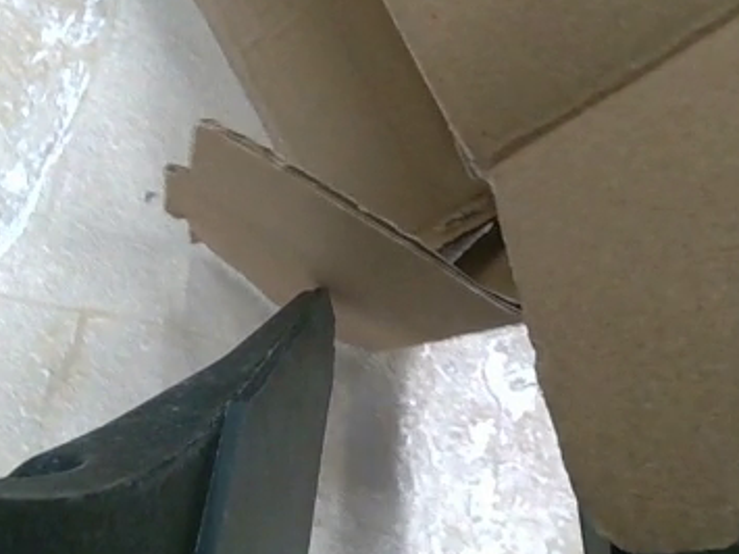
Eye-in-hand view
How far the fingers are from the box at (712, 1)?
3.4 inches
